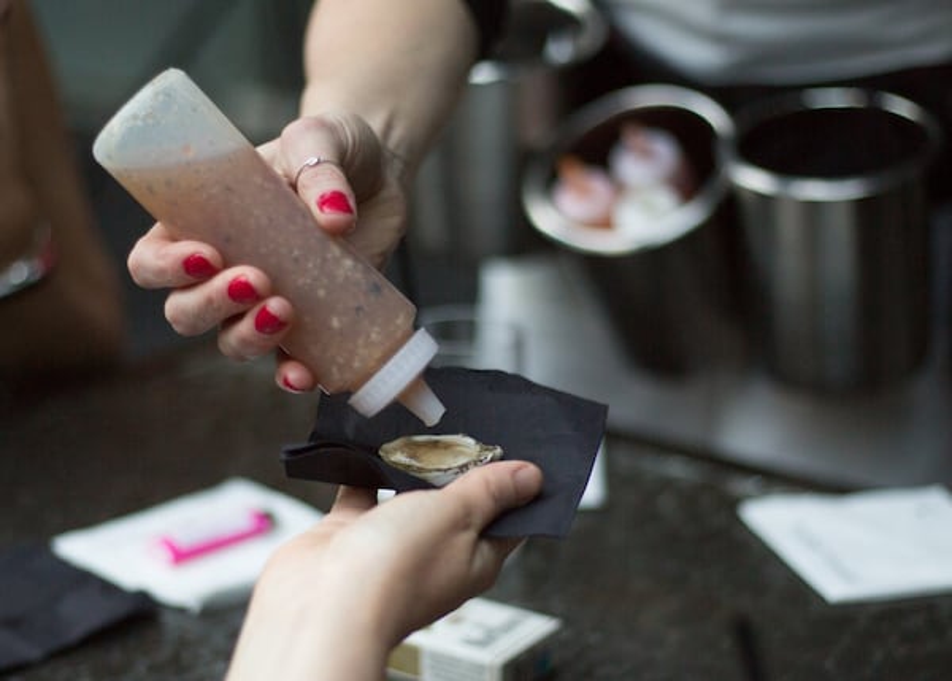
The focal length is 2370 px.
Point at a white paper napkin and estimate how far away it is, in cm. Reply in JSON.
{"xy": [192, 577], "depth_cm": 142.6}
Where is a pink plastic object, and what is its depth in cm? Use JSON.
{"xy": [213, 535], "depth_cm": 146.4}
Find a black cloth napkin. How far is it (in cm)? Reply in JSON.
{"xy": [476, 418], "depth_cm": 119.5}
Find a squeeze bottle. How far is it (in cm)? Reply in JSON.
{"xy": [270, 240], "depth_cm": 112.9}
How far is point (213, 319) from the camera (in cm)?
114.6
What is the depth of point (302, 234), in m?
1.133
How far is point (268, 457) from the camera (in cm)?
159.9
